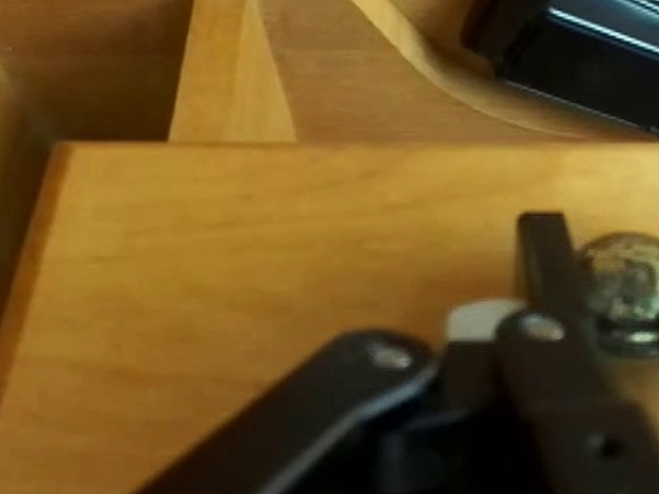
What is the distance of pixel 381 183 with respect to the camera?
0.627 ft

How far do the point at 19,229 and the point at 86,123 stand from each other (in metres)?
0.05

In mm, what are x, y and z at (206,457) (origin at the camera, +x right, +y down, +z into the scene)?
(-12, 20, 106)

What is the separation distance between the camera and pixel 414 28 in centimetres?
39.2

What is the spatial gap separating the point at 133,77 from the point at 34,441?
0.25m

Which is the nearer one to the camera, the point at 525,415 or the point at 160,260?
the point at 525,415

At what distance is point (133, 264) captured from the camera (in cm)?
18.8

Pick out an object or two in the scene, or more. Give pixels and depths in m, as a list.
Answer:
- drawer (354, 248): 0.185 m

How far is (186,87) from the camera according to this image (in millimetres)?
333

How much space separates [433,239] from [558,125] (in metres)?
0.25

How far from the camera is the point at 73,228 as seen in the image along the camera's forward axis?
19.4 centimetres

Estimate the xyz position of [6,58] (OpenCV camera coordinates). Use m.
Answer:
(-0.117, -0.069, 0.398)

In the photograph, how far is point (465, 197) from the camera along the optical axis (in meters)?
0.19

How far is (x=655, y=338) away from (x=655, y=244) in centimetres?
1.6

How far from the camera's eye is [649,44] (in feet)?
1.15

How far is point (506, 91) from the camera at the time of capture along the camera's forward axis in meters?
0.41

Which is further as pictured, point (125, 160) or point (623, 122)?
point (623, 122)

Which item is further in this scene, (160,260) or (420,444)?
(160,260)
